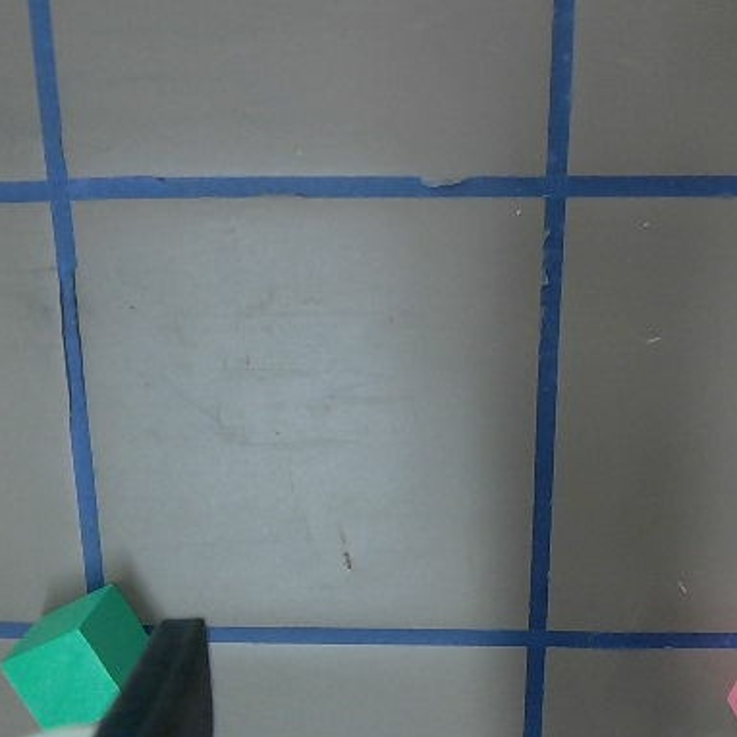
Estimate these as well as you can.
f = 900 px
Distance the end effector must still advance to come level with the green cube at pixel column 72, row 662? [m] The green cube at pixel column 72, row 662 is 0.254 m ahead.
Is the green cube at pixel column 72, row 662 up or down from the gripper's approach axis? It's down in the gripper's frame.
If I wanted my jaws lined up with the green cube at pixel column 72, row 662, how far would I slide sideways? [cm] About 18.4 cm to the left.
